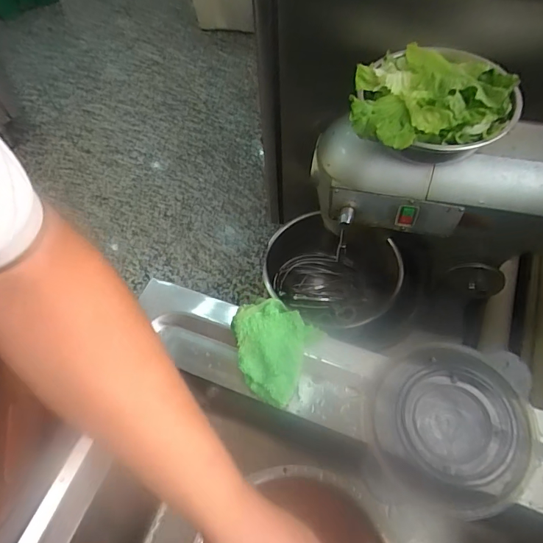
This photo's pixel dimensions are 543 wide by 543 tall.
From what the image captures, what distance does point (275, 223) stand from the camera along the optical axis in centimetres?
156.8

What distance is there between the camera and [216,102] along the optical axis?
1994 mm

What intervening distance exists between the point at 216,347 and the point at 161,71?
6.556ft

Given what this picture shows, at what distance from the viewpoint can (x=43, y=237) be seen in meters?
0.263

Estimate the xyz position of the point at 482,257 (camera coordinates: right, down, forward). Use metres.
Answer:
(0.424, -0.029, 0.837)

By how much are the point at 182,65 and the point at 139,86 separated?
277mm

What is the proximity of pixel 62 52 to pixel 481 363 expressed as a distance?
2589mm

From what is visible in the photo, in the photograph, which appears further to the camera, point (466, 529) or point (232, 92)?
point (232, 92)

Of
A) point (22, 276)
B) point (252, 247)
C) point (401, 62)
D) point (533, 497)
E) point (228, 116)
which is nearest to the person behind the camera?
point (22, 276)

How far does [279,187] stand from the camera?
1.572m

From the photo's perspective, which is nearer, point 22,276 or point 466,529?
point 22,276

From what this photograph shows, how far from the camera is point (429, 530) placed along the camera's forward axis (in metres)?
0.595

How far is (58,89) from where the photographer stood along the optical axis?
2.084m

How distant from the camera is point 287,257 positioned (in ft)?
4.027

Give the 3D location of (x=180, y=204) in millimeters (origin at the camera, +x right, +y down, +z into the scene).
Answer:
(-363, -266, 1662)

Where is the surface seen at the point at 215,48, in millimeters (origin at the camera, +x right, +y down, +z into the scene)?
(-317, -1254, 2344)

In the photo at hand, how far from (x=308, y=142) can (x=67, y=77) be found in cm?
146.3

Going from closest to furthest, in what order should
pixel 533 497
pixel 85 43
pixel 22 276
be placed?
1. pixel 22 276
2. pixel 533 497
3. pixel 85 43

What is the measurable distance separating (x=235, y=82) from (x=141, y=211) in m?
0.843

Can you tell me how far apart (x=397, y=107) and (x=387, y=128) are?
6.5cm

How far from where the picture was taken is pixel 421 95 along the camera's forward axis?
2.039 feet

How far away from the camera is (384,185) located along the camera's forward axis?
0.730 metres
